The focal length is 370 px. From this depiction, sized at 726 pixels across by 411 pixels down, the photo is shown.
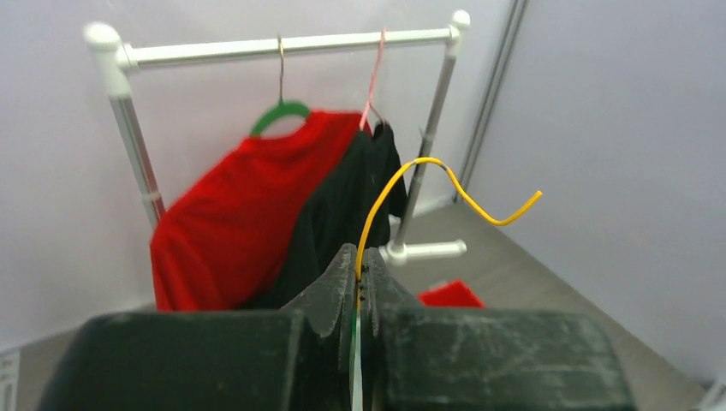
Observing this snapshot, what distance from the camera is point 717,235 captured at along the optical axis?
678mm

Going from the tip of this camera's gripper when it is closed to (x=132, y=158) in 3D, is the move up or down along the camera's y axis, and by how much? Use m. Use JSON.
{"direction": "up", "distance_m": 0.072}

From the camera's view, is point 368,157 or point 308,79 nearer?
point 368,157

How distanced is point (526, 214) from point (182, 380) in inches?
42.48

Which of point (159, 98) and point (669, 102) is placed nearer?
point (159, 98)

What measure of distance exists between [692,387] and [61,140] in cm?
120.6

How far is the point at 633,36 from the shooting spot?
0.709m

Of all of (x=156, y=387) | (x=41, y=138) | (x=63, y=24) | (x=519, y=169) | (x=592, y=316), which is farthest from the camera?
(x=519, y=169)

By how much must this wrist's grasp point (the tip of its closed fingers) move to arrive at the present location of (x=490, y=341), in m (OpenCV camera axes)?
(0.014, -0.006, -0.117)

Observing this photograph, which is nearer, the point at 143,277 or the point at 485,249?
the point at 143,277

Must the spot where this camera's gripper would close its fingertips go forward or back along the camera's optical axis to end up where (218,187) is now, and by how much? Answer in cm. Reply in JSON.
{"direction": "forward", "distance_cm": 30.1}

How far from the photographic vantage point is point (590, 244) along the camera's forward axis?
878 millimetres

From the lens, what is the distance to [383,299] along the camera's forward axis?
3.49 inches

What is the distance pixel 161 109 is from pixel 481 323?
25.95 inches

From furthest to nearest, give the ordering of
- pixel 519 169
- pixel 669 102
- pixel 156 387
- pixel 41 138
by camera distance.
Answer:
pixel 519 169
pixel 669 102
pixel 41 138
pixel 156 387

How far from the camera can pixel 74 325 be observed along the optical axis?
702 millimetres

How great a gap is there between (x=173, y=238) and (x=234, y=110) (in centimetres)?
30.0

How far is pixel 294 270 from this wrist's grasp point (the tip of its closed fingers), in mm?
309

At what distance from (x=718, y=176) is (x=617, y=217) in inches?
7.46

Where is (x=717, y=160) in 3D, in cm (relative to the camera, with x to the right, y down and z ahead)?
(63.1, -8.4, 65.2)

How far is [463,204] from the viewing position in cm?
115.3

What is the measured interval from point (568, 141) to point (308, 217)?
0.720 meters

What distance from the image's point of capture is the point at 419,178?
762mm

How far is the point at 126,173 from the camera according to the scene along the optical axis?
605mm

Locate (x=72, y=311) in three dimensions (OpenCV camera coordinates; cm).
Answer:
(-54.3, 19.3, 68.3)

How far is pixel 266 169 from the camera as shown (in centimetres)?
50.3

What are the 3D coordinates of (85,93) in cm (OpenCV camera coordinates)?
(-39.4, -16.2, 52.0)
